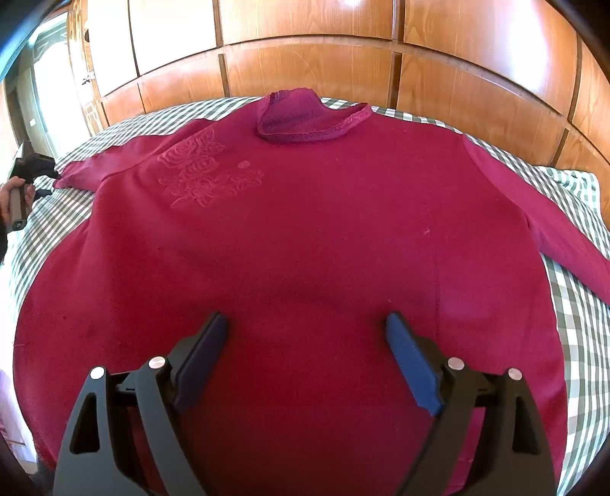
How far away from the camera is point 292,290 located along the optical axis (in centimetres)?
11.6

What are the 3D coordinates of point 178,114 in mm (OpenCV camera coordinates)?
(-272, -306, 391)

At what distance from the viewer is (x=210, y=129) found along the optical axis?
0.209 meters

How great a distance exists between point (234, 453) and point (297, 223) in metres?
0.126

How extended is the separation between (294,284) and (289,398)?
0.055 meters

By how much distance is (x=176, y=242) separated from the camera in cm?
13.5

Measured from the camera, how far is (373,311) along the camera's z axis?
0.109 m

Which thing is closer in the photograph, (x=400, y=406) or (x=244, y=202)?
(x=400, y=406)

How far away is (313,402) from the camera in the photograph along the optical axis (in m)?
0.082

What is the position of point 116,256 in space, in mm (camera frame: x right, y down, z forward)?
(-132, 0, 128)

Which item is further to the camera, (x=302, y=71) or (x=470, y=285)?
(x=302, y=71)

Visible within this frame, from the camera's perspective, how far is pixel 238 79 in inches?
16.83

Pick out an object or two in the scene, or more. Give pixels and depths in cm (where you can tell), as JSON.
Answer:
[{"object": "green-and-white checked bedcover", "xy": [572, 305]}, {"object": "dark red sweater", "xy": [305, 228], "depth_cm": 14.0}]

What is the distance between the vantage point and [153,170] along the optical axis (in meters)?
0.184

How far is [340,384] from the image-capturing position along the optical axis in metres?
0.087

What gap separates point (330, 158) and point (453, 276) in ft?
0.430

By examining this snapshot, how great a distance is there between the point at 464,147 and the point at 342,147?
15.4cm

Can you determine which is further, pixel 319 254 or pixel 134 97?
pixel 134 97
